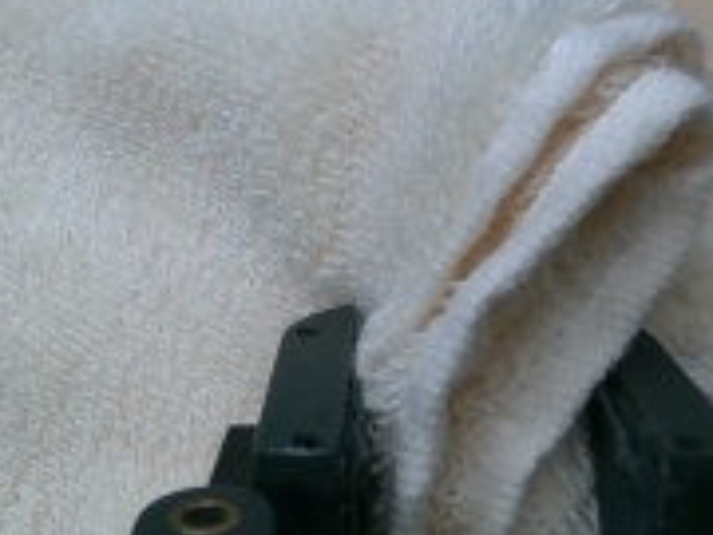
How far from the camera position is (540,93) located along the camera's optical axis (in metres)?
0.09

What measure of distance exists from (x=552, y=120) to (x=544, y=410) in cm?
2.8

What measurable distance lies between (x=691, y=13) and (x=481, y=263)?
0.27 meters

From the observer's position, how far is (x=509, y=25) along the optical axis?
0.09 m

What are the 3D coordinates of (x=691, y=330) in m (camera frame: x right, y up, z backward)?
(0.039, -0.007, -0.098)

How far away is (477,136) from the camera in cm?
8.7

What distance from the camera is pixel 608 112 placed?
0.08m

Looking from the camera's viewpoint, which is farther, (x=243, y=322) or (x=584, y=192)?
(x=243, y=322)

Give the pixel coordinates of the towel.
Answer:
(65, 247)

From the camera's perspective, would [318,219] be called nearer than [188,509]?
No

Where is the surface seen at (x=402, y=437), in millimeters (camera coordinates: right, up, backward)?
(4, -17, -83)

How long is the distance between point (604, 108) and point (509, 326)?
2.3 centimetres

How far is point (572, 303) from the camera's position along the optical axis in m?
0.09

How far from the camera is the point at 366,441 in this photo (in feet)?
0.28

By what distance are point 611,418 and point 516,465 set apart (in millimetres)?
10

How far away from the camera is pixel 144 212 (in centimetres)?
11.3

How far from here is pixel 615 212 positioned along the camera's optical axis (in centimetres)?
8.7
